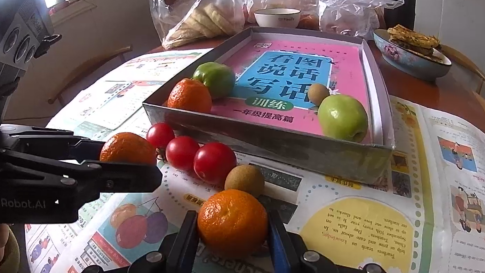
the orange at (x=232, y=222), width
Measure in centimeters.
3.5cm.
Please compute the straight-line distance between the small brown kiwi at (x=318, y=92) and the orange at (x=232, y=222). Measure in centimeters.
15.8cm.
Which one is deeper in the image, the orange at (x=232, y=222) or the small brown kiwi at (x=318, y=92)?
The small brown kiwi.
